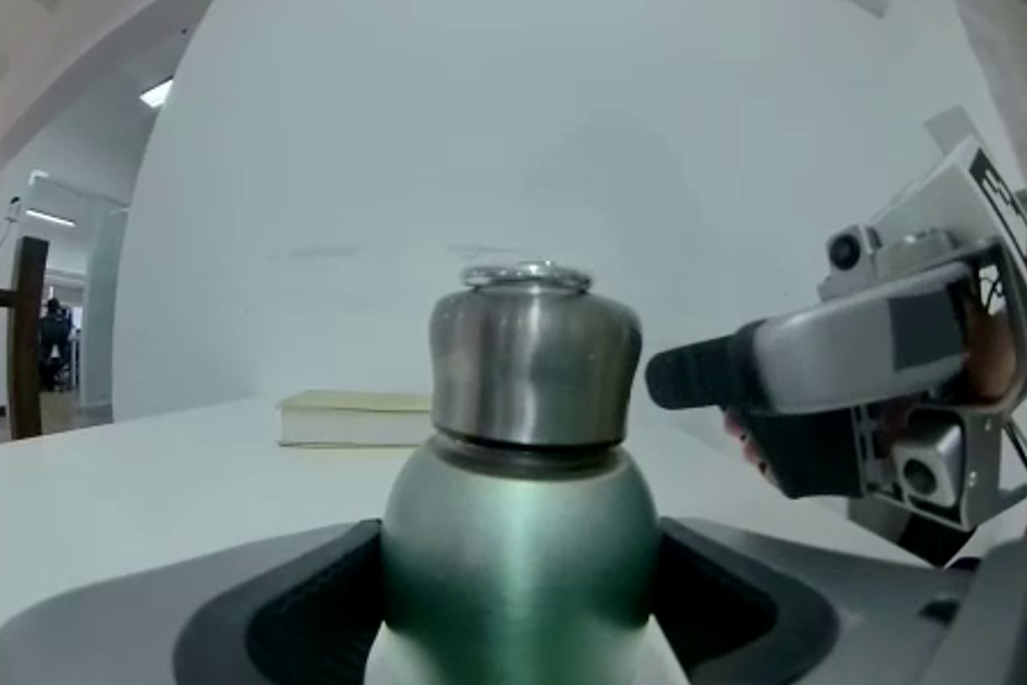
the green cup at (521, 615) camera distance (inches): 2.6
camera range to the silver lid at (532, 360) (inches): 2.9
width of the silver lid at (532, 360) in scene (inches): 2.1
